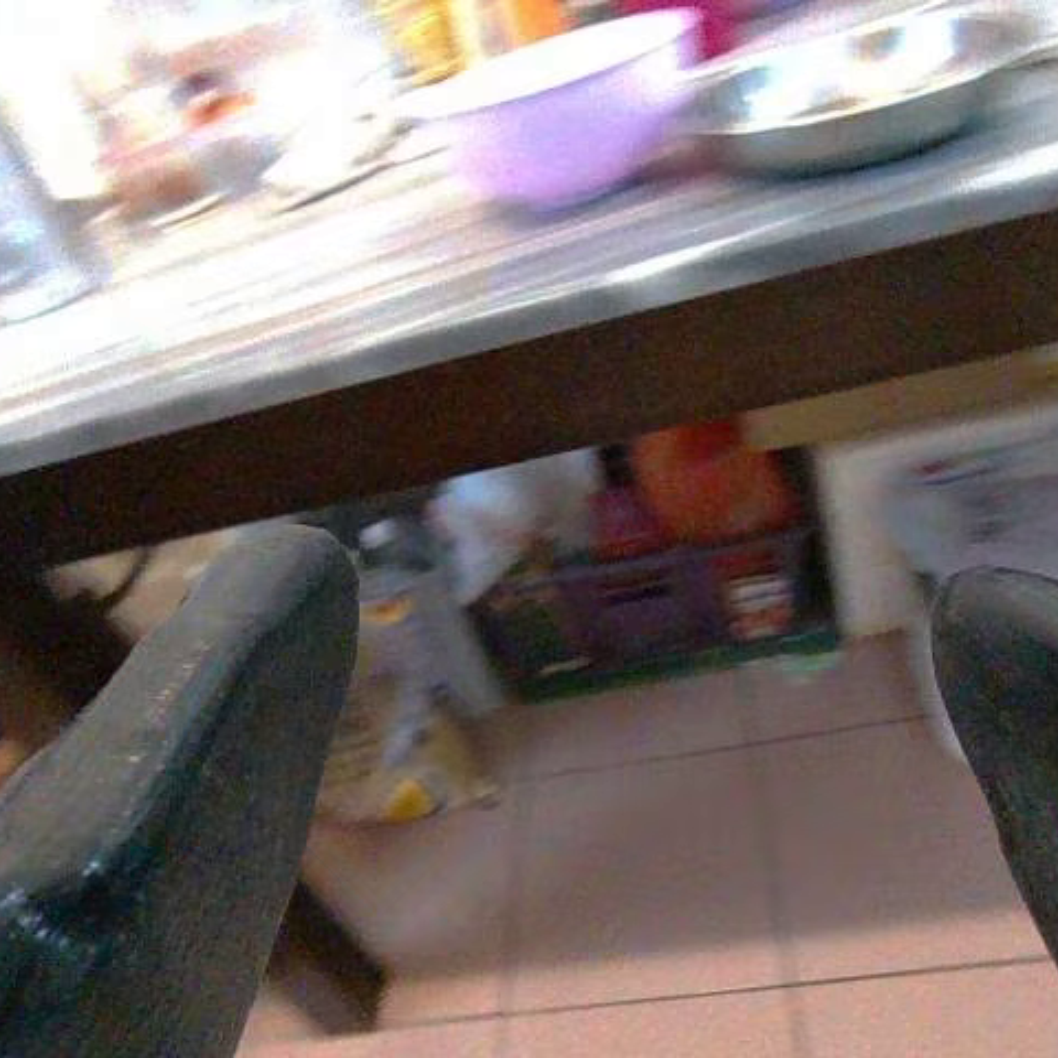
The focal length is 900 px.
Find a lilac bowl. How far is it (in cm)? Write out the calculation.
Pixel: (556, 120)
Edges: (453, 160), (692, 75)
Apparent size = sqrt((692 - 453)**2 + (160 - 75)**2) = 254 px
Physical size ~ 12.1 cm
Distance = focal length * physical size / apparent size = 900 * 12.1 / 254 = 42.9 cm
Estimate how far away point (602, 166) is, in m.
0.420
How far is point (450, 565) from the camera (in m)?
1.062
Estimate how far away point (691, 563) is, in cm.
107.2
